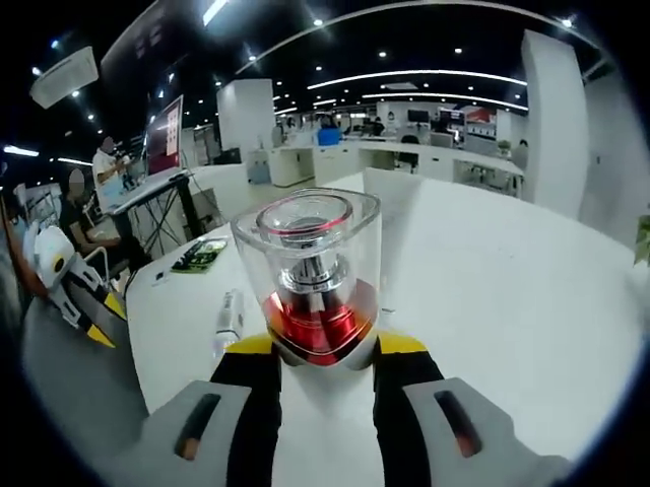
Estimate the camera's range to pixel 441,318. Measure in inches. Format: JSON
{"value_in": 10}
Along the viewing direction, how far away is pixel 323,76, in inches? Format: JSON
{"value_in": 171}
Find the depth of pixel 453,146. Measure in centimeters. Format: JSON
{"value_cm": 310}
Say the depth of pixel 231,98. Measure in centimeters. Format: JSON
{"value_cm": 363}
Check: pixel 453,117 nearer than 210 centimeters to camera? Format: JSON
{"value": false}
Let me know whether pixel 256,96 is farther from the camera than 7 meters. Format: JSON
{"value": false}
